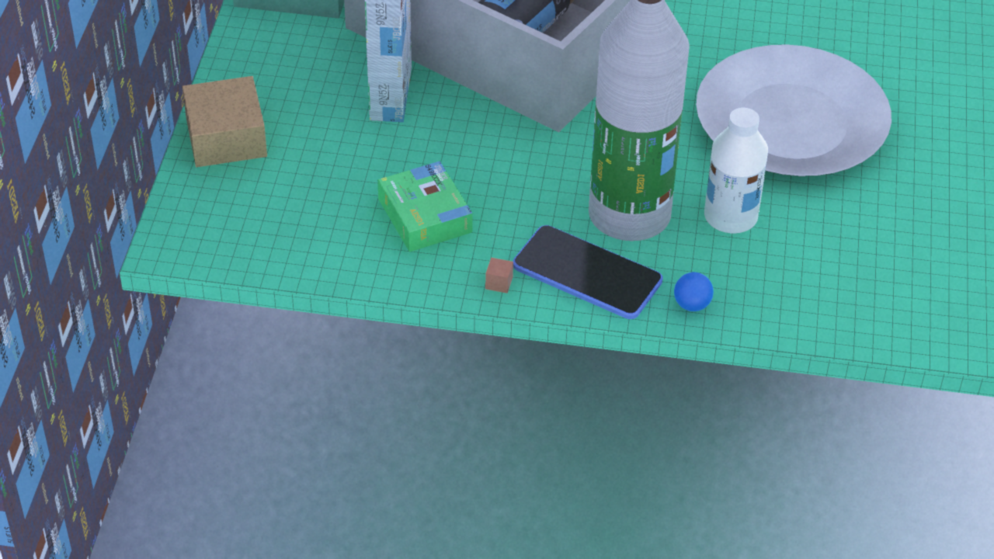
* **distance the phone at pixel (x=588, y=272) to the box at pixel (x=224, y=121):** 0.4 metres.
* **estimated 3D distance, the block at pixel (x=498, y=275) to the point at (x=889, y=427):** 1.1 metres.
* **the block at pixel (x=498, y=275) z distance from camera:** 2.1 metres.
* **distance camera to the point at (x=672, y=143):** 2.1 metres.
* **shallower of the box at pixel (x=224, y=121) and the point at (x=889, y=427):** The box at pixel (x=224, y=121).
* **the bottle at pixel (x=736, y=174) distance from viewpoint:** 2.1 metres.
* **point-to-point distance the point at (x=672, y=143)–the point at (x=697, y=25):** 0.4 metres.
* **the point at (x=523, y=557)/the phone at pixel (x=588, y=272) farther from lens:** The point at (x=523, y=557).
